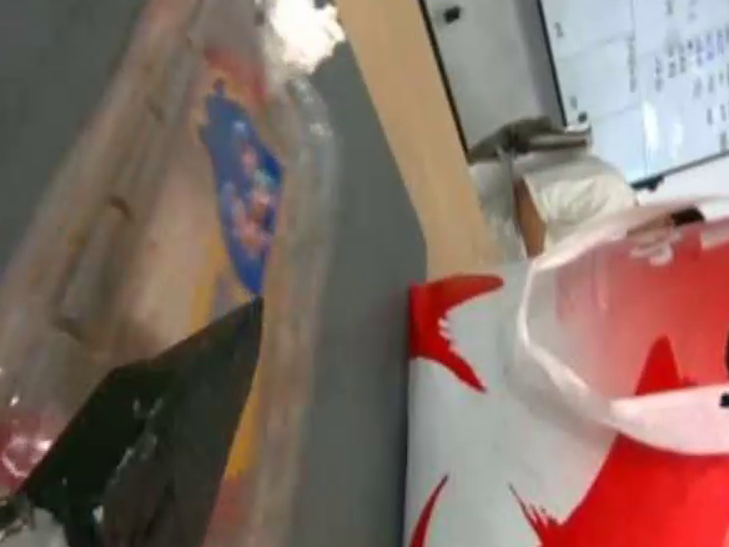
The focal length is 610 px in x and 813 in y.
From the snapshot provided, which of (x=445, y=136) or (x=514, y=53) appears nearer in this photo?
(x=445, y=136)

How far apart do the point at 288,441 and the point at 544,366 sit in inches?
5.39

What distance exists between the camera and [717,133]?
2971 mm

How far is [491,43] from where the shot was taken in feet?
10.495

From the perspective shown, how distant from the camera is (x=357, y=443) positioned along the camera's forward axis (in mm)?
366

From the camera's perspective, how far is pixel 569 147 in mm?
2156

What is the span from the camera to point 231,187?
0.983ft

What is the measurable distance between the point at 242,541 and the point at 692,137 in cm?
335.3

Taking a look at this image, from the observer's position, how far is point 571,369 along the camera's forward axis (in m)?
0.331

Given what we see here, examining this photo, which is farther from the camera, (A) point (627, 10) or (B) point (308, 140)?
(A) point (627, 10)

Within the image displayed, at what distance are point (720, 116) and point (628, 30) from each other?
60.2 centimetres

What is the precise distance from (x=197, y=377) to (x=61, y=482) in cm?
2.5

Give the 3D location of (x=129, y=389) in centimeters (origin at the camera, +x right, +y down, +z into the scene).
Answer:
(-3.5, 1.3, 9.5)

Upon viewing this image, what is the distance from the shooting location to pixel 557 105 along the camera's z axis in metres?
3.296

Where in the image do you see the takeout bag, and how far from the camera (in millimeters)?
(647, 487), 279 millimeters

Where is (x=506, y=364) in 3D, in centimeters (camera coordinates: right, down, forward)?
(9.2, 4.4, 38.4)

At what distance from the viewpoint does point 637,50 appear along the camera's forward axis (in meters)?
2.915

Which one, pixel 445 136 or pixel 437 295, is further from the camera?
pixel 445 136

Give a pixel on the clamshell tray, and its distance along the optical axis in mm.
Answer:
(146,299), 235 mm
